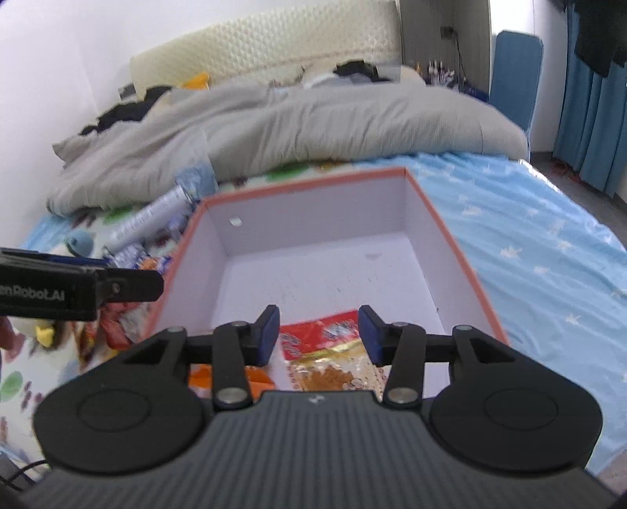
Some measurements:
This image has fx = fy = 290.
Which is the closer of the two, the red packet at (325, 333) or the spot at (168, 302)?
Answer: The spot at (168, 302)
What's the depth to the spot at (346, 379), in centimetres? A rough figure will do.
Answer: 28cm
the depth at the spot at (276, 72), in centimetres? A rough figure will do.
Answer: 160cm
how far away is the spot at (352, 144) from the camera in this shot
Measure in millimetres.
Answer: 648mm
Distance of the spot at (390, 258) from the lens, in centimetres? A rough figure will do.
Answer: 42cm
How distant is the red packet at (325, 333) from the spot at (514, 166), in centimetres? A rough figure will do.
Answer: 60cm
